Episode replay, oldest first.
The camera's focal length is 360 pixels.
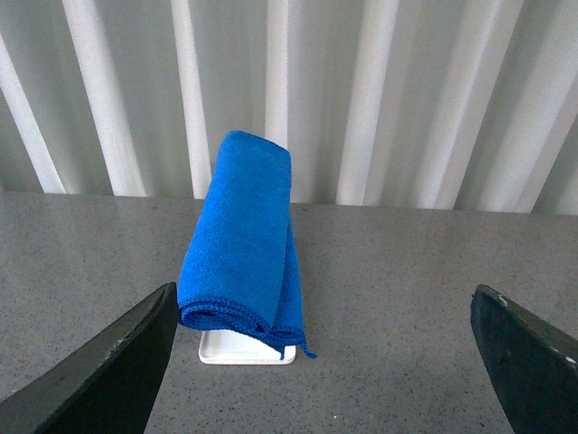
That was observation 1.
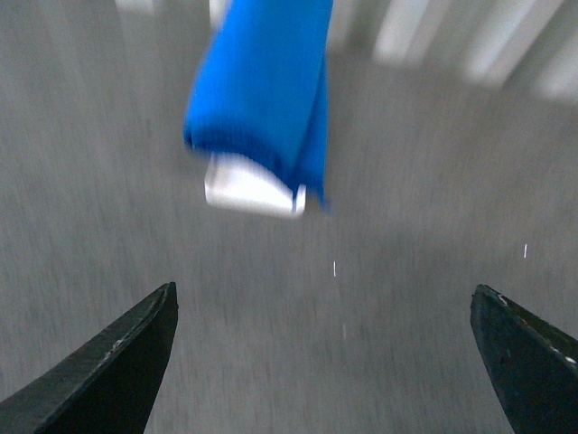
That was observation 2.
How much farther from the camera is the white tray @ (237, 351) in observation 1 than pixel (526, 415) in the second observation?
32.4cm
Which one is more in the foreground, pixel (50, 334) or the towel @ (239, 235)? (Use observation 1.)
the towel @ (239, 235)
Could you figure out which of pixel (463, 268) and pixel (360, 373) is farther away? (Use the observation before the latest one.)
pixel (463, 268)
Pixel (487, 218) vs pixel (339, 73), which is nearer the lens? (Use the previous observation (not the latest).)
pixel (339, 73)
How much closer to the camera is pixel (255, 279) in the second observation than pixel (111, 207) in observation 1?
34.2cm
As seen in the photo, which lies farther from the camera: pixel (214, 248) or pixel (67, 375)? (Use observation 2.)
pixel (214, 248)
